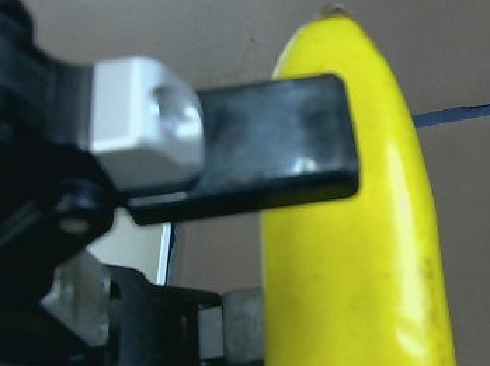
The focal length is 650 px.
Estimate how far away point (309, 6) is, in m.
0.56
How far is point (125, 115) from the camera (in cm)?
10.5
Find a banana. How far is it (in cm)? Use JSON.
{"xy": [361, 362], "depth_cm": 12.6}
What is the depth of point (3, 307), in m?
0.13
